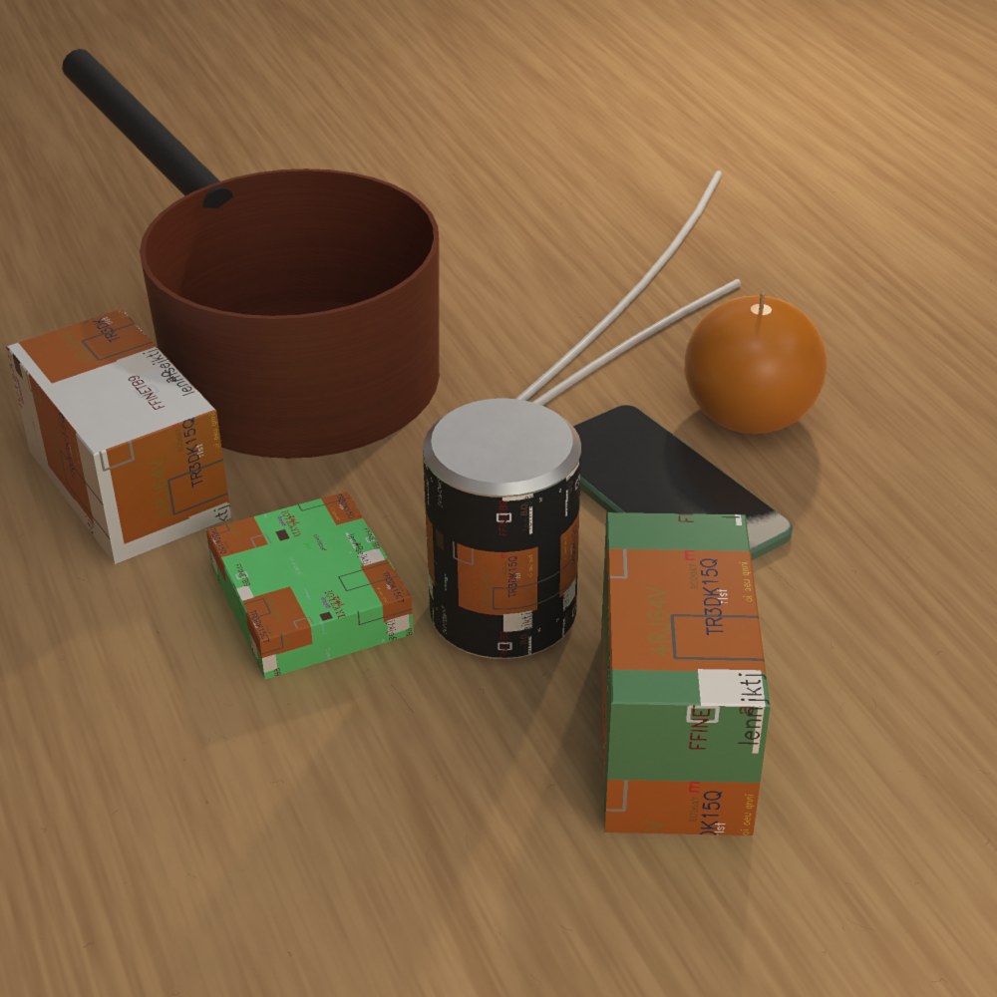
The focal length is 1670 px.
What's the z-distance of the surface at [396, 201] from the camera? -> ~100.3cm
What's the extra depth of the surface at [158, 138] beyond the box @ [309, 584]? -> ~20.8cm
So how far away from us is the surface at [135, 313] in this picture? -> ~106.9cm
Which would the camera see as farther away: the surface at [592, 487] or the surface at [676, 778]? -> The surface at [592, 487]
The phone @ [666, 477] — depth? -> ~91.8cm
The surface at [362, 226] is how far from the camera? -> ~103.1cm
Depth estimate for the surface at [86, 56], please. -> ~108.1cm
